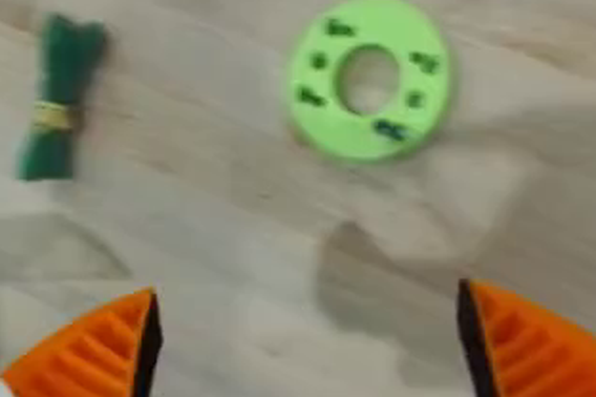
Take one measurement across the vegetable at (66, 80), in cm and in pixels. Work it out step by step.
Actual size ≈ 9.7 cm
Opposite edges: (46, 180), (78, 21)
Size in pixels = √((78 - 46)² + (180 - 21)²) = 162 px
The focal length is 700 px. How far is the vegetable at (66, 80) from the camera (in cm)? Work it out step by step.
Distance from the camera = focal length · actual size / size in pixels = 700 · 9.7 / 162 = 41.9 cm
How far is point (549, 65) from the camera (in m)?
0.375
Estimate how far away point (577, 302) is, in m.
0.388
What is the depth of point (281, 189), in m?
0.415
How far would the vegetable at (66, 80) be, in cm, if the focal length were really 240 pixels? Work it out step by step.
Distance from the camera = focal length · actual size / size in pixels = 240 · 9.7 / 162 = 14.4 cm
